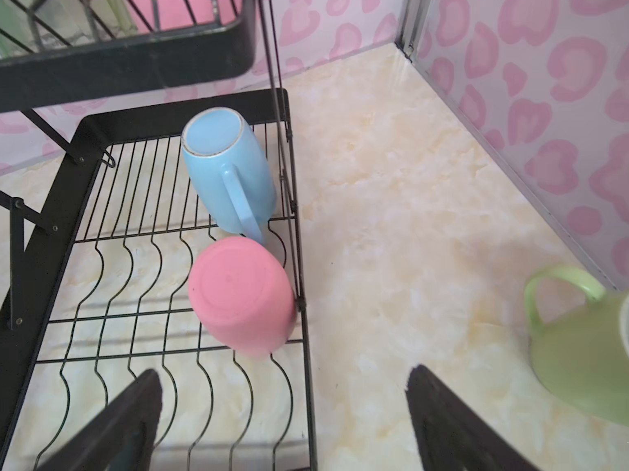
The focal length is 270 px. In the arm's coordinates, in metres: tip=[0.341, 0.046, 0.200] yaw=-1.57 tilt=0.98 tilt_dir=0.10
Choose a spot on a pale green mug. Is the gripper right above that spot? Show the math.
Pale green mug: at (603, 354)
Spot straight below the gripper: (306, 389)
Offset right in the image ~ 0.190 m
Offset up in the image ~ 0.019 m
Image right, in the arm's axes = (cos(yaw), sin(yaw)) = (cos(-1.57), sin(-1.57)) = (0.001, -1.000)
Image up, in the arm's axes = (-sin(yaw), cos(yaw)) = (1.000, 0.001)
Move = offset right * image right + offset up * image up = 0.190 * (0.001, -1.000) + 0.019 * (1.000, 0.001) = (0.019, -0.190) m
New position = tip + move = (0.341, 0.046) + (0.019, -0.190) = (0.360, -0.144) m
Length of the move = sqrt(0.019**2 + (-0.190)**2) = 0.191 m
Lined up (within 0.02 m)? 0.191 >= 0.02, so no
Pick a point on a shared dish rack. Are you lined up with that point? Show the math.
Shared dish rack: at (97, 318)
Spot straight below the gripper: (306, 389)
Offset right in the image ~ -0.224 m
Offset up in the image ~ 0.061 m
Image right, in the arm's axes = (cos(yaw), sin(yaw)) = (cos(-1.57), sin(-1.57)) = (0.001, -1.000)
Image up, in the arm's axes = (-sin(yaw), cos(yaw)) = (1.000, 0.001)
Move = offset right * image right + offset up * image up = -0.224 * (0.001, -1.000) + 0.061 * (1.000, 0.001) = (0.061, 0.224) m
New position = tip + move = (0.341, 0.046) + (0.061, 0.224) = (0.402, 0.270) m
Length of the move = sqrt(0.061**2 + 0.224**2) = 0.232 m
Lined up (within 0.02 m)? 0.232 >= 0.02, so no
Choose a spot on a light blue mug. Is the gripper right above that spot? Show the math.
Light blue mug: at (224, 160)
Spot straight below the gripper: (306, 389)
Offset right in the image ~ -0.057 m
Offset up in the image ~ 0.156 m
Image right, in the arm's axes = (cos(yaw), sin(yaw)) = (cos(-1.57), sin(-1.57)) = (0.001, -1.000)
Image up, in the arm's axes = (-sin(yaw), cos(yaw)) = (1.000, 0.001)
Move = offset right * image right + offset up * image up = -0.057 * (0.001, -1.000) + 0.156 * (1.000, 0.001) = (0.156, 0.057) m
New position = tip + move = (0.341, 0.046) + (0.156, 0.057) = (0.497, 0.103) m
Length of the move = sqrt(0.156**2 + 0.057**2) = 0.166 m
Lined up (within 0.02 m)? 0.166 >= 0.02, so no
